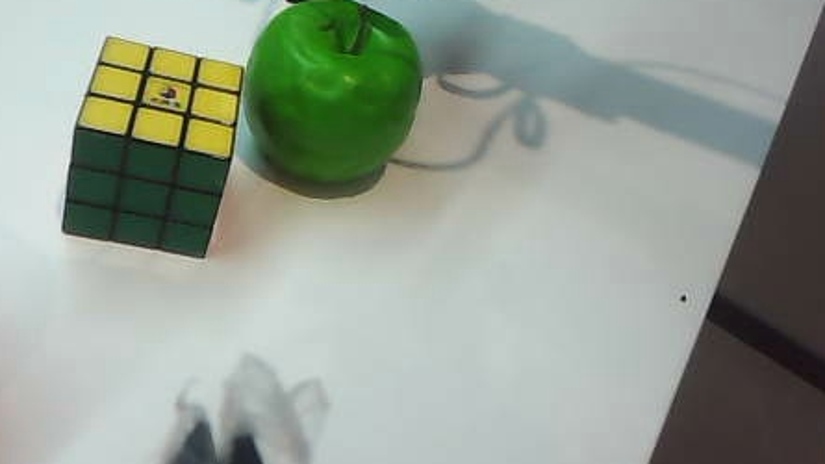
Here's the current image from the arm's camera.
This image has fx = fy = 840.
(1) A curtain drawn across the picture starting from the right side would cover which first, the cube at [158, 119] or the apple at [334, 78]?
Solution: The apple.
(2) If a scanner bar swept this photo starting at its right side, which would it pass over later, the apple at [334, 78] or the cube at [158, 119]?
Solution: The cube.
